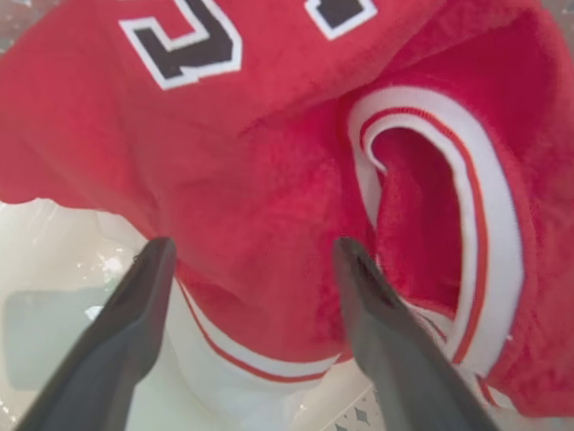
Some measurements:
- Calculate the distance from the surface at <25, 326> to the surface at <441, 227>. Use a full sentence.
- The real-world distance between the surface at <25, 326> and the surface at <441, 227> is approximately 18.6 cm.
- Which one is deeper in the image, the surface at <14, 84> or the surface at <441, 227>? Use a full sentence.
- Of the surface at <441, 227> and the surface at <14, 84>, the one with the larger depth is the surface at <441, 227>.
- Give me the range from the camera to the surface at <398, 257>. Use a full sentence.
- From the lens, the surface at <398, 257> is about 14.7 cm away.
- Estimate the camera's range to the surface at <25, 326>. Use a full sentence.
- Measured from the camera, the surface at <25, 326> is 18.8 cm away.
- The surface at <494, 242> is how far from the camera? Use a full sentence.
- The distance from the camera to the surface at <494, 242> comes out to 12.7 cm.
- quick q: the surface at <202, 90> under 7.2 cm from the cam? Answer yes or no.
- No
